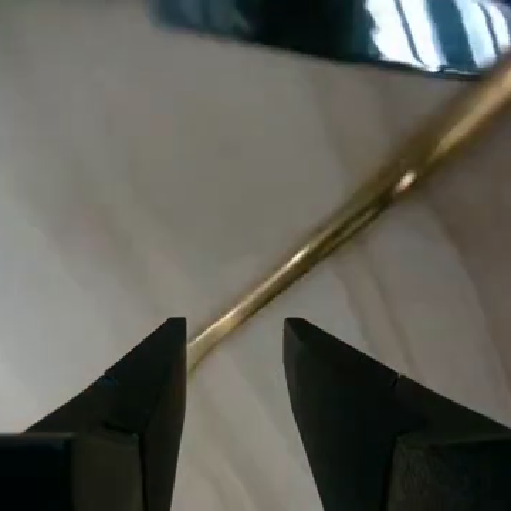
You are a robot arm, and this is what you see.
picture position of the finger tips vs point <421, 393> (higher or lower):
Higher
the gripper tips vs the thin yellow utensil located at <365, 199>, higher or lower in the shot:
Lower
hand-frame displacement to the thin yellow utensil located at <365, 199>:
Right 3 cm, then up 3 cm, then forward 1 cm
